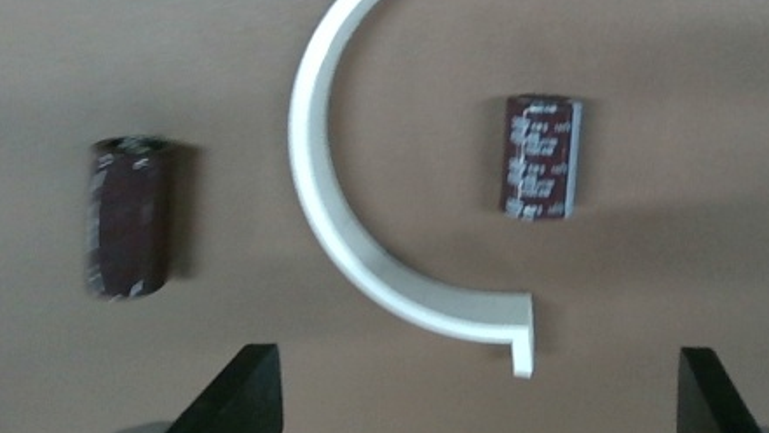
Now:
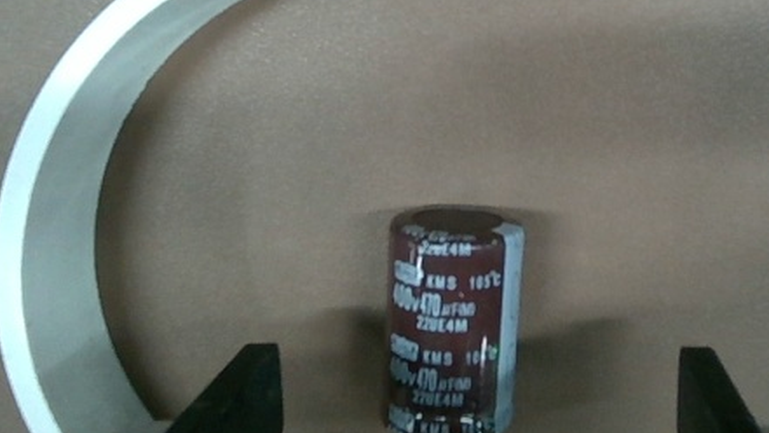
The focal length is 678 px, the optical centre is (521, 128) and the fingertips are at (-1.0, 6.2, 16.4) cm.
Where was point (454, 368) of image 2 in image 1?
[545, 174]
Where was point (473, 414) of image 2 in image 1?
[554, 204]
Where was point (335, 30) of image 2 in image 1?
out of view
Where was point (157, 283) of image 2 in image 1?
[365, 138]
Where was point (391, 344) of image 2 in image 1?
[508, 165]
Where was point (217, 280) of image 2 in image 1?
[399, 136]
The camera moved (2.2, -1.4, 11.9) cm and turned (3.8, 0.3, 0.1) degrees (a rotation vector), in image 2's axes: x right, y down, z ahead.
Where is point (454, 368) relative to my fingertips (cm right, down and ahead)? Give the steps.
Match in image 1: (545, 174)
Lens distortion: small
Corrected for the turn = (545, 174) rotated by (-3.8, -0.3, -0.1) degrees = (542, 219)
Shift in y = 219 − 368 = -149 px
Pixels from centre = 219 − 128 = 91 px
Depth = (focal length × move down − pixels from centre × move ahead) / shift = (678 × (-1.4) − 91 × 11.9) / (-149) = (-949.2 − 1082.9) / (-149) = -2032.1 / (-149) = 13.6 cm
Right of the camera = (x − centre x) × depth / focal length = (454 − 521) × 13.6 / 678 = -1.3 cm
Down from the camera = (y − centre y) × depth / focal length = (368 − 128) × 13.6 / 678 = 4.8 cm
Offset = (right, down, depth) − fingertips = (-1.3, 4.8, 13.6) − (-1.0, 6.2, 16.4) = (-0.3, -1.4, -2.8) cm
Is that point where the fingertips would close? maybe
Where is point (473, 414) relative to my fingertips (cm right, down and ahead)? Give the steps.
Match in image 1: (554, 204)
Lens distortion: small
Corrected for the turn = (554, 204) rotated by (-3.8, -0.3, -0.1) degrees = (551, 250)
Shift in y = 250 − 414 = -164 px
Pixels from centre = 250 − 128 = 122 px
Depth = (focal length × move down − pixels from centre × move ahead) / shift = (678 × (-1.4) − 122 × 11.9) / (-164) = (-949.2 − 1451.8) / (-164) = -2401 / (-164) = 14.6 cm
Right of the camera = (x − centre x) × depth / focal length = (473 − 521) × 14.6 / 678 = -1.0 cm
Down from the camera = (y − centre y) × depth / focal length = (414 − 128) × 14.6 / 678 = 6.2 cm
Offset = (right, down, depth) − fingertips = (-1.0, 6.2, 14.6) − (-1.0, 6.2, 16.4) = (0.0, 0.0, -1.8) cm
Is that point where the fingertips would close? yes
